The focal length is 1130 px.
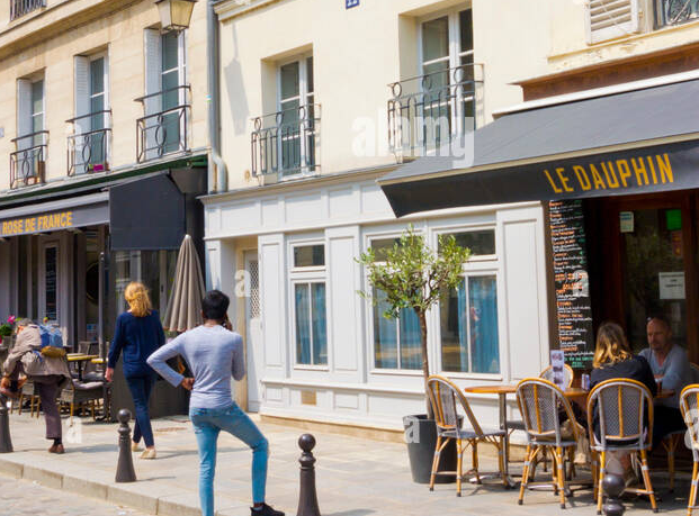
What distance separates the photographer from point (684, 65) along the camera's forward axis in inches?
345

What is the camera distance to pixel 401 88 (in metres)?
11.9

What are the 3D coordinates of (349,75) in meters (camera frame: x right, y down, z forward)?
(0.00, -2.05, 12.66)

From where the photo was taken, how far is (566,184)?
772 cm

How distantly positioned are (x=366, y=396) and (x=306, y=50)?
4216 mm

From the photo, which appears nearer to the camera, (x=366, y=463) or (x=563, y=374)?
(x=563, y=374)

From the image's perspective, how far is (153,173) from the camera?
15067mm

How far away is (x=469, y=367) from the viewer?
11190 millimetres

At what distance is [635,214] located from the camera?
9.84 m

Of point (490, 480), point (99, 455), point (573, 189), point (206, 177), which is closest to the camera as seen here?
point (573, 189)

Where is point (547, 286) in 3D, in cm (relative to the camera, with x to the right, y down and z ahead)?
(179, 25, 1016)

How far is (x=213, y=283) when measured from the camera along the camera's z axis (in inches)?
579

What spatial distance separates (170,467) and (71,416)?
16.5 ft

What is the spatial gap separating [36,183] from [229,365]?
490 inches

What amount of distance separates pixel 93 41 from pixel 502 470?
11.2 metres

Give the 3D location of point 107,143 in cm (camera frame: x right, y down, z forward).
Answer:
(-367, -176, 1741)

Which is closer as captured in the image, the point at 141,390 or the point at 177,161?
the point at 141,390

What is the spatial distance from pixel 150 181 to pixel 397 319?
4308 millimetres

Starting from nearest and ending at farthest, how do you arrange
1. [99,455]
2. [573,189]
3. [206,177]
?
1. [573,189]
2. [99,455]
3. [206,177]

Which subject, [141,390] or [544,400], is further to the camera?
[141,390]

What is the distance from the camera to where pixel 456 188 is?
8.58 meters

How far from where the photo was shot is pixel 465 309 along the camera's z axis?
36.8 feet

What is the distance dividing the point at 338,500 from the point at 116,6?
34.5 feet
